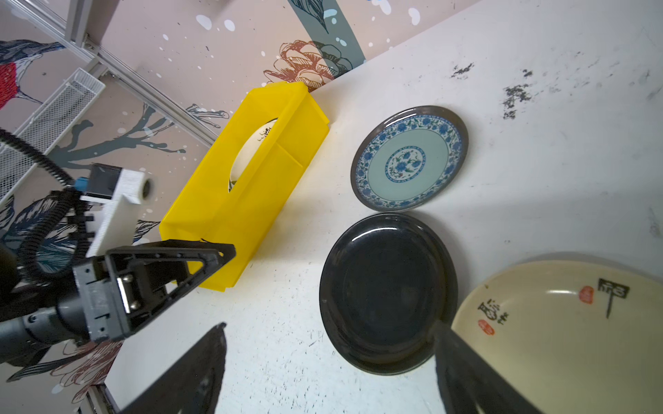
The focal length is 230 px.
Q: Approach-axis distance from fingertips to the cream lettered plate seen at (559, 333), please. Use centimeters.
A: 4.9
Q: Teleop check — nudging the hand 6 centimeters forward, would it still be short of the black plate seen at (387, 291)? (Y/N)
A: Y
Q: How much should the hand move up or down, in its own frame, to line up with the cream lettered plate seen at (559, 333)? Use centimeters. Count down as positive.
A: 6.3
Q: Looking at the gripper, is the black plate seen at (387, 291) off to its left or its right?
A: right
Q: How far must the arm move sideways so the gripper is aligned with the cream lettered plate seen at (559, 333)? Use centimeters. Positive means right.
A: 16.3
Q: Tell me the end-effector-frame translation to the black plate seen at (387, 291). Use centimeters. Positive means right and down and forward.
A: 6.0, 9.9, 12.1
